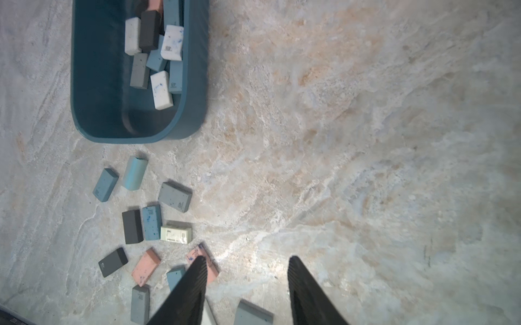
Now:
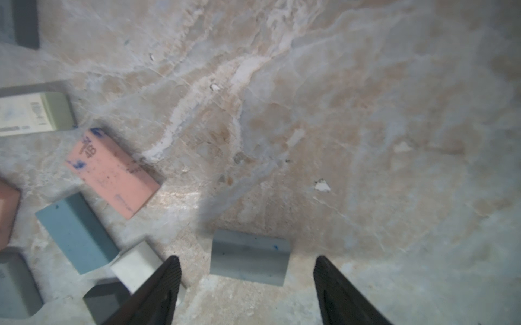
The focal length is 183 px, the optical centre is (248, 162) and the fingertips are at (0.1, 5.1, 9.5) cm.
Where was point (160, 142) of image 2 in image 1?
[222, 255]
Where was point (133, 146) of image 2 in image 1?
[211, 253]
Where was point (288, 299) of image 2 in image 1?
out of view
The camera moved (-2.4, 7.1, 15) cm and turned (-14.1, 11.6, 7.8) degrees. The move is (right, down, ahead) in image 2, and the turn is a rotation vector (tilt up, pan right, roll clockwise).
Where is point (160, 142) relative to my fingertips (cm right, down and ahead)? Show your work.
In image 1: (222, 255)
Lens distortion: small, but non-square pixels can throw off triangulation
Estimated depth ≈ 10.2 cm
Right of the camera = (x - centre x) × depth / focal length = (160 - 248) × 10.2 / 183 = -4.9 cm
Down from the camera = (y - centre y) × depth / focal length = (142 - 162) × 10.2 / 183 = -1.1 cm
Offset = (right, down, depth) - fingertips = (-4.9, -1.1, 10.2) - (0.1, 5.1, 9.5) = (-5.0, -6.2, 0.7) cm
Would the fingertips close on that exact spot? no
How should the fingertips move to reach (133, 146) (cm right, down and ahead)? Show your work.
In image 1: (211, 253)
Lens distortion: small, but non-square pixels can throw off triangulation
Estimated depth ≈ 10.3 cm
Right of the camera = (x - centre x) × depth / focal length = (133 - 248) × 10.3 / 183 = -6.5 cm
Down from the camera = (y - centre y) × depth / focal length = (146 - 162) × 10.3 / 183 = -0.9 cm
Offset = (right, down, depth) - fingertips = (-6.5, -0.9, 10.3) - (0.1, 5.1, 9.5) = (-6.6, -6.0, 0.8) cm
Would the fingertips close on that exact spot? no
